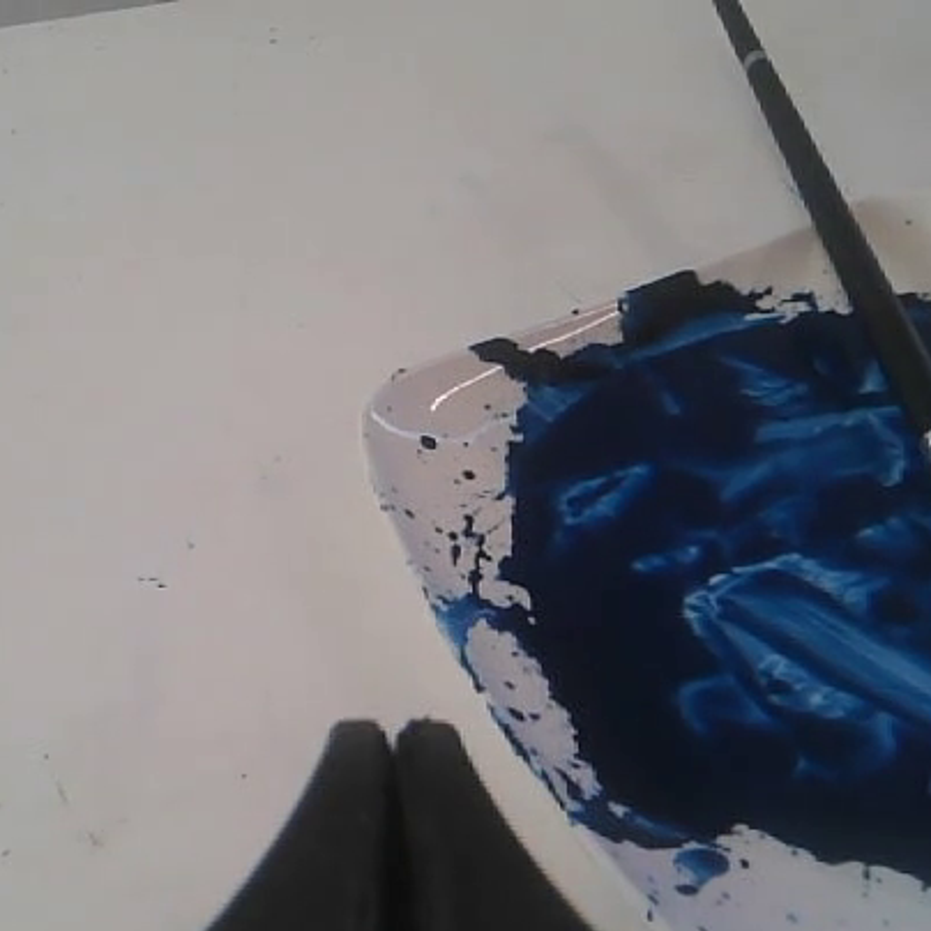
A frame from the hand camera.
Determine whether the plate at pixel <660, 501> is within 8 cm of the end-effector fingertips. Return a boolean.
false

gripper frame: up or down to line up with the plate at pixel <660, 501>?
down

